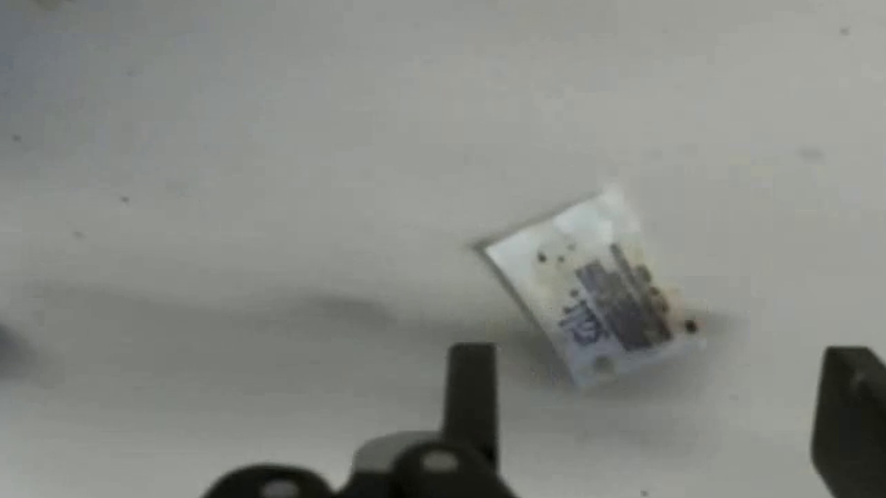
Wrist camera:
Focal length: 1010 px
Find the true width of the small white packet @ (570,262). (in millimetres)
24

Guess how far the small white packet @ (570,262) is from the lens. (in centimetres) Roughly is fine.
19

